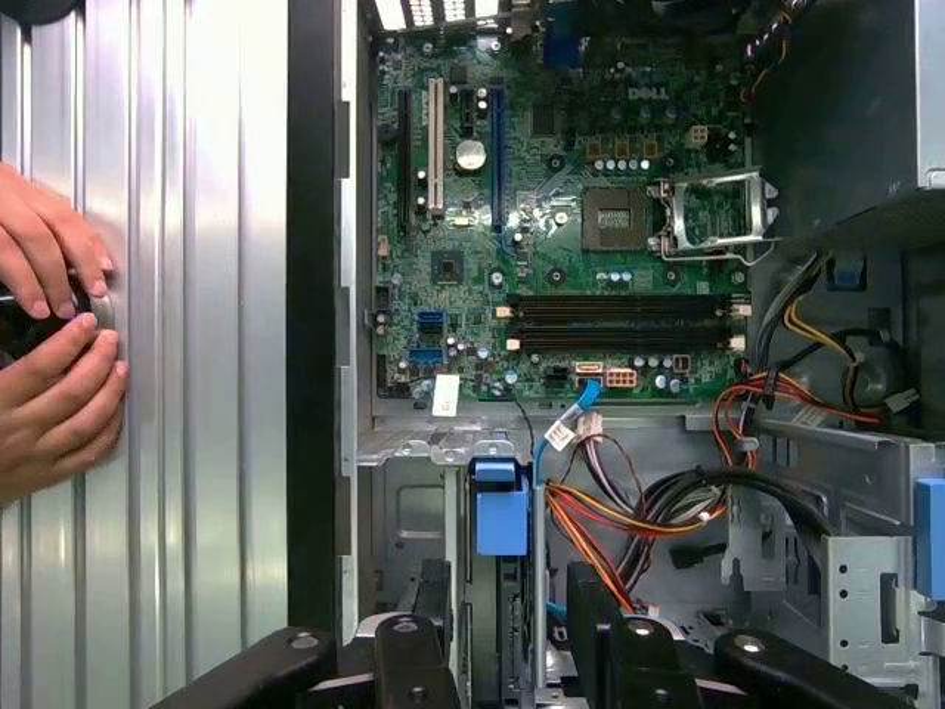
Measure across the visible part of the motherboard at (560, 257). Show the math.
Actual size ~ 21.8 cm
Opposite edges: (559, 396), (562, 68)
Size in pixels = sqrt((562 - 559)**2 + (396 - 68)**2) = 328 px
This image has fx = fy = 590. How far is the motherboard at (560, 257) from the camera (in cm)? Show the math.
Depth = focal length * actual size / size in pixels = 590 * 21.8 / 328 = 39.2 cm
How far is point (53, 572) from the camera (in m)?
0.409
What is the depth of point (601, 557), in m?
0.324
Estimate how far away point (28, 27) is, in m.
0.417
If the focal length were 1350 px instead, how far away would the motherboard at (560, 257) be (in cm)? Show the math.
Depth = focal length * actual size / size in pixels = 1350 * 21.8 / 328 = 89.7 cm
